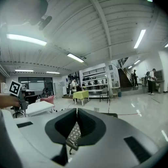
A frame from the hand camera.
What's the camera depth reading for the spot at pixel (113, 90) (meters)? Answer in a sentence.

I'd say 3.05m.

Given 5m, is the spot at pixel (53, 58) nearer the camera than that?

Yes.

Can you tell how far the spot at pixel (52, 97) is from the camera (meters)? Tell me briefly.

1.86m.

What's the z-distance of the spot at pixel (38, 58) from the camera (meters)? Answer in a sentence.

The camera is 1.83m from the spot at pixel (38, 58).

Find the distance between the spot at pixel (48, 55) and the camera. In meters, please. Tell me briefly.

Roughly 1.91m from the viewpoint.

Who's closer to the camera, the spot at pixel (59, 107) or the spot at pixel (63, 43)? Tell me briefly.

The spot at pixel (63, 43), I think.

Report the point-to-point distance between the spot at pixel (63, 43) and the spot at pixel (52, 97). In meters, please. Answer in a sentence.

That's roughly 2.31m.

